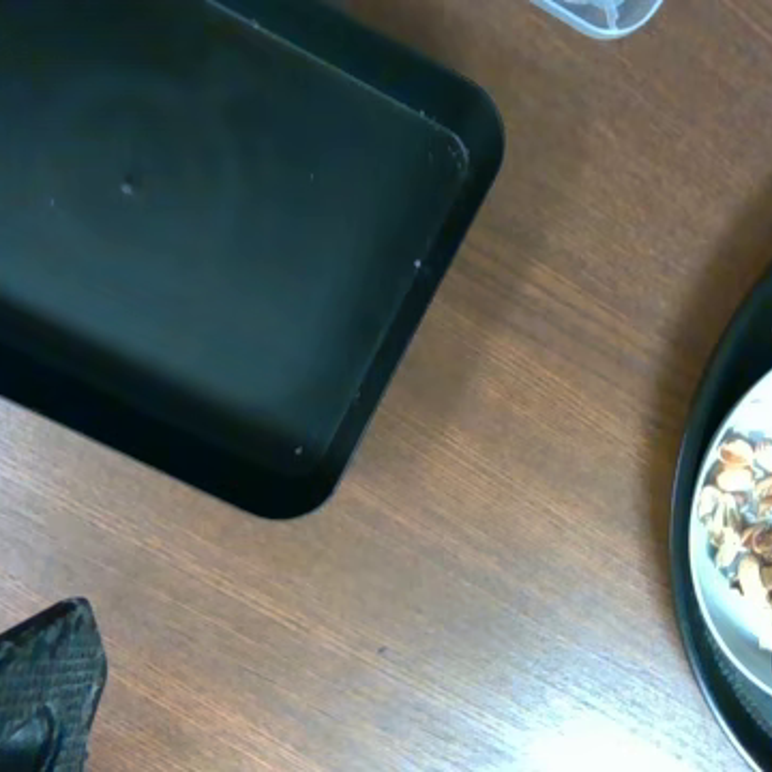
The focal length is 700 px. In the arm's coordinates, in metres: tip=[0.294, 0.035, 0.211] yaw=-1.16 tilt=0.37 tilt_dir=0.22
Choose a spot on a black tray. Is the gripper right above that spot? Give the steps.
Black tray: at (127, 200)
Going straight down, the gripper lands at: (407, 416)
Offset right in the picture ~ -0.121 m
Offset up in the picture ~ 0.094 m
Picture right, in the arm's axes = (cos(yaw), sin(yaw)) = (cos(-1.16), sin(-1.16)) = (0.399, -0.917)
Picture up, in the arm's axes = (-sin(yaw), cos(yaw)) = (0.917, 0.399)
Move = offset right * picture right + offset up * picture up = -0.121 * (0.399, -0.917) + 0.094 * (0.917, 0.399) = (0.038, 0.148) m
New position = tip + move = (0.294, 0.035) + (0.038, 0.148) = (0.332, 0.183) m
Length of the move = sqrt(0.038**2 + 0.148**2) = 0.153 m
Lined up (within 0.02 m)? 0.153 >= 0.02, so no
